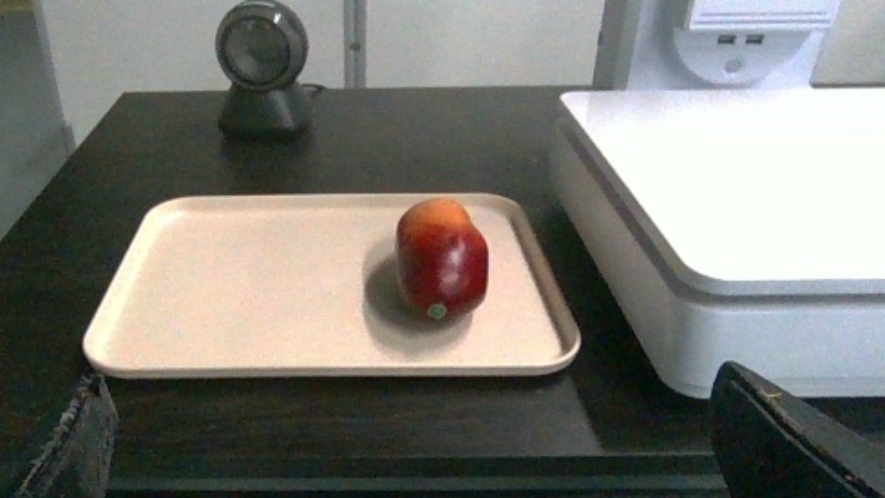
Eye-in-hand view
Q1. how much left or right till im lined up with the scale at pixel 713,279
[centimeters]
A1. Right: 17.1 centimeters.

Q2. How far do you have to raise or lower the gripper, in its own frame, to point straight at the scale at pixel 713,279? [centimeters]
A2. Down: 12.3 centimeters.

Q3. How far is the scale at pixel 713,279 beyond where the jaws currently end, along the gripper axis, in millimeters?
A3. Approx. 216 millimeters.

